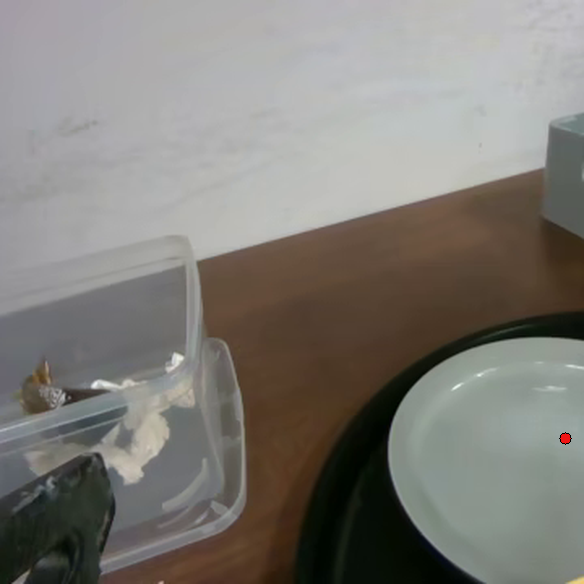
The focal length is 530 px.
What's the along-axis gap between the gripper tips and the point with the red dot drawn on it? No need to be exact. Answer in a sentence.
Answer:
The point with the red dot drawn on it is 7 inches ahead.
